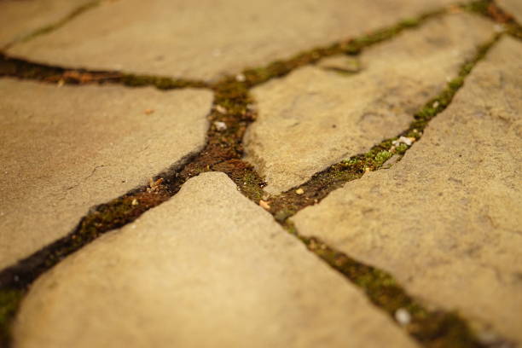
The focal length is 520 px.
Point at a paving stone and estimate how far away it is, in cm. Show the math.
Pixel: (356, 101)
Opposite edges: (246, 159), (490, 24)
Size in pixels = √((490 − 246)² + (159 − 24)²) = 279 px
Physical size ≈ 25.0 cm
Depth = focal length × physical size ÷ size in pixels = 520 × 25.0 ÷ 279 = 46.6 cm
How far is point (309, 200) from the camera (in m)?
0.386
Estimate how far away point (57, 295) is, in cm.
33.3
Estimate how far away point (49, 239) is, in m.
0.358
